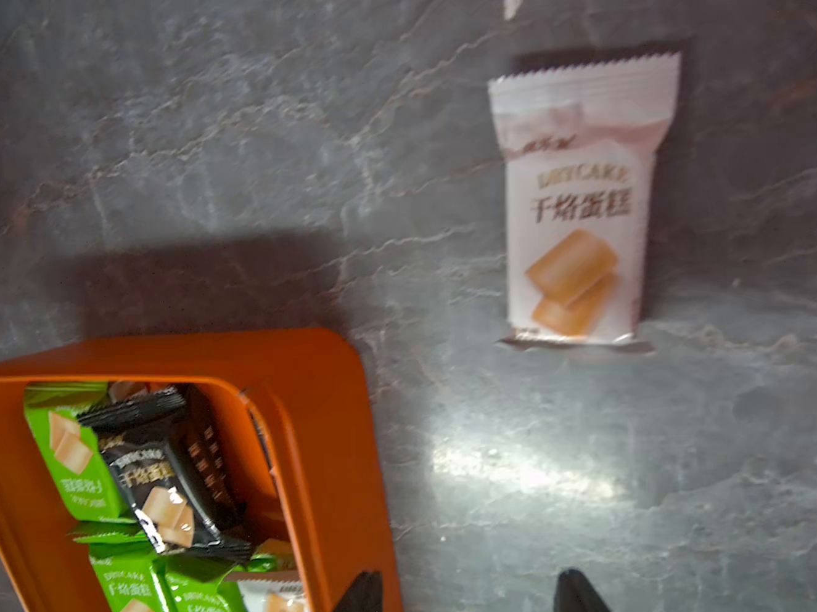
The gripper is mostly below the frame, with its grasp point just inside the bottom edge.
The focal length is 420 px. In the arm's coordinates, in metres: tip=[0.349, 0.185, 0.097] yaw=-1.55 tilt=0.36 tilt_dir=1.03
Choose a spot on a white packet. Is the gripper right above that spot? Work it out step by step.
White packet: at (583, 121)
Going straight down, the gripper lands at: (528, 434)
Offset right in the picture ~ 0.015 m
Offset up in the picture ~ 0.107 m
Picture right, in the arm's axes = (cos(yaw), sin(yaw)) = (cos(-1.55), sin(-1.55)) = (0.021, -1.000)
Picture up, in the arm's axes = (-sin(yaw), cos(yaw)) = (1.000, 0.021)
Move = offset right * picture right + offset up * picture up = 0.015 * (0.021, -1.000) + 0.107 * (1.000, 0.021) = (0.107, -0.013) m
New position = tip + move = (0.349, 0.185) + (0.107, -0.013) = (0.456, 0.172) m
Length of the move = sqrt(0.107**2 + (-0.013)**2) = 0.108 m
Lined up (within 0.02 m)? 0.108 >= 0.02, so no
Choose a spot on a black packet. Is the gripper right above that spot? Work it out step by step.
Black packet: at (147, 432)
Going straight down, the gripper lands at: (528, 434)
Offset right in the picture ~ -0.168 m
Offset up in the picture ~ -0.008 m
Picture right, in the arm's axes = (cos(yaw), sin(yaw)) = (cos(-1.55), sin(-1.55)) = (0.021, -1.000)
Picture up, in the arm's axes = (-sin(yaw), cos(yaw)) = (1.000, 0.021)
Move = offset right * picture right + offset up * picture up = -0.168 * (0.021, -1.000) + (-0.008) * (1.000, 0.021) = (-0.012, 0.168) m
New position = tip + move = (0.349, 0.185) + (-0.012, 0.168) = (0.337, 0.353) m
Length of the move = sqrt((-0.012)**2 + 0.168**2) = 0.168 m
Lined up (within 0.02 m)? 0.168 >= 0.02, so no
